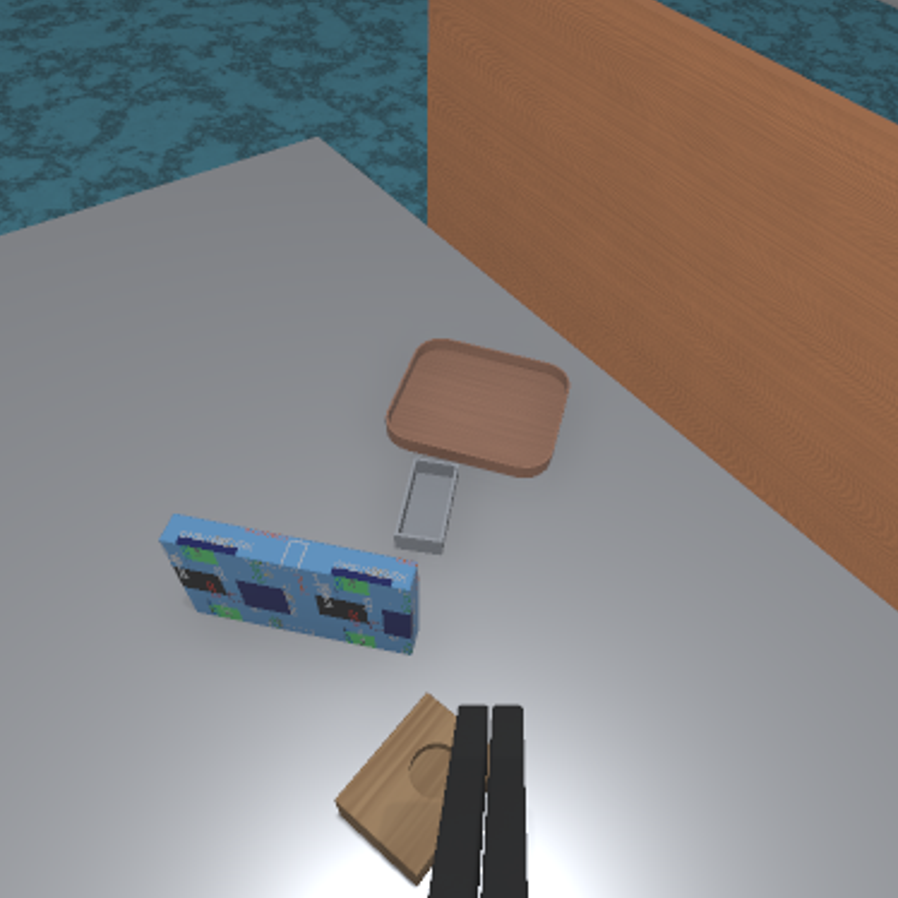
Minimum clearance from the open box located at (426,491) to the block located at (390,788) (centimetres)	11
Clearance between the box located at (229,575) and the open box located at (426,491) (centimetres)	6
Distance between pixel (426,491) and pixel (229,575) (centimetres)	17
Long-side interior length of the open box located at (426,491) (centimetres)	7
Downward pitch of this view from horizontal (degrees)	52
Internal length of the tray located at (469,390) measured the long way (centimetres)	13
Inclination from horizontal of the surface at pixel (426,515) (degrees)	0
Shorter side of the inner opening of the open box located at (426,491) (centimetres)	3
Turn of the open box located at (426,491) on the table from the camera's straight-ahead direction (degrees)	8
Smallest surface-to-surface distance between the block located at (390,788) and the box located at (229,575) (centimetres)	4
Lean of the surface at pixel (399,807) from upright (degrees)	90
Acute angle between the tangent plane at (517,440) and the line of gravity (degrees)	90
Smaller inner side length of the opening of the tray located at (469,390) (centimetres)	12
